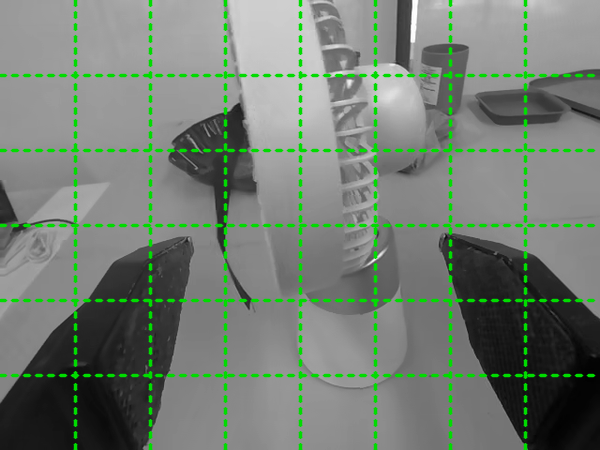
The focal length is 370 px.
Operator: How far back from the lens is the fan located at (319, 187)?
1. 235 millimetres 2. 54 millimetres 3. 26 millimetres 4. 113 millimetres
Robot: 4
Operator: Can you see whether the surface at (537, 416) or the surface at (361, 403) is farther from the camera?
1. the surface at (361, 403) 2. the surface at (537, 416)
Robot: 1
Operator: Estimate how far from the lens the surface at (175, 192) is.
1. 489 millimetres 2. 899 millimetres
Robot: 1
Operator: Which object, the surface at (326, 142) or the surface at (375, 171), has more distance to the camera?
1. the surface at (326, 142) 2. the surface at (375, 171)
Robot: 2
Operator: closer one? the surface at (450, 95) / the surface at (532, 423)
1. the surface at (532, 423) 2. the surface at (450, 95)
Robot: 1
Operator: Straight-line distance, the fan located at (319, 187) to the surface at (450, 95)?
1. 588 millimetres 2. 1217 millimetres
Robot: 1
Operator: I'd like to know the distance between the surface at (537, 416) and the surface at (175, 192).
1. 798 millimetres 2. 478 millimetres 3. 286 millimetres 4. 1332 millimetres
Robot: 2
